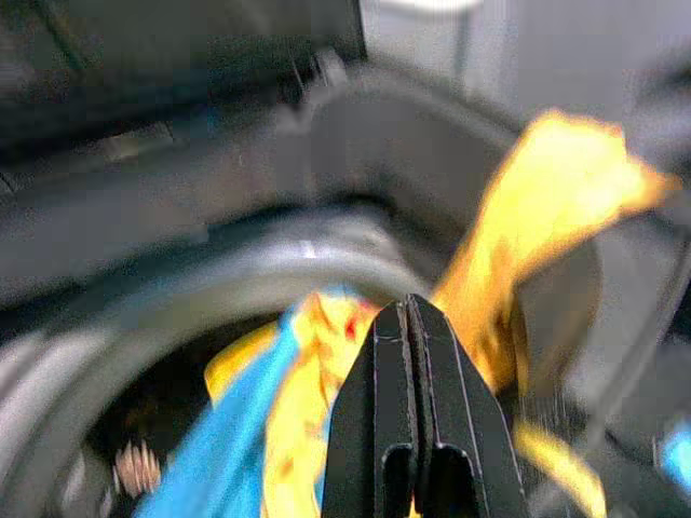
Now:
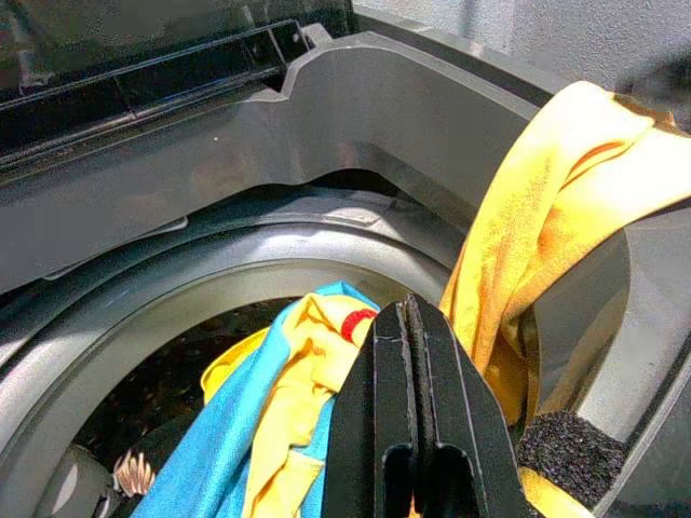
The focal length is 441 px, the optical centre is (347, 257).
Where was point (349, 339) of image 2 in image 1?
[356, 340]
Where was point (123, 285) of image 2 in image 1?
[143, 290]
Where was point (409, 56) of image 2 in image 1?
[415, 94]
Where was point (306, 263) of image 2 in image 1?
[311, 275]
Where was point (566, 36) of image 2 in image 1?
[544, 78]
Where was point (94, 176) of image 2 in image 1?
[136, 187]
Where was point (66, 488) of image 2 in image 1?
[78, 483]
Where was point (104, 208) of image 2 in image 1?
[140, 217]
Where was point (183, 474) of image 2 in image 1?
[200, 463]
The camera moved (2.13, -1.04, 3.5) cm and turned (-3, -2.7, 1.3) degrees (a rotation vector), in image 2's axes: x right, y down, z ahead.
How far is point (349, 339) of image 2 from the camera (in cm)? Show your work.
Same point in image 1: (356, 340)
Lens distortion: small
With the camera's turn undone = (356, 340) rotated by (3, 2.7, -1.3) degrees = (378, 316)
Parallax in x = 378 - 349 = 29 px
Pixels from centre = 378 - 347 = 31 px
Depth = (focal length × move right - pixels from centre × move ahead) / parallax = (441 × 2.13 - 31 × 3.5) / 29 = (939.33 - 108.5) / 29 = 830.83 / 29 = 28.6 cm
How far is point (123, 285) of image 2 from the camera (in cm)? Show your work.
Same point in image 1: (143, 290)
Lens distortion: small
With the camera's turn undone = (143, 290) rotated by (3, 2.7, -1.3) degrees = (169, 271)
Parallax in x = 169 - 123 = 46 px
Pixels from centre = 169 - 347 = -178 px
Depth = (focal length × move right - pixels from centre × move ahead) / parallax = (441 × 2.13 - (-178) × 3.5) / 46 = (939.33 - (-623)) / 46 = 1562.33 / 46 = 34.0 cm
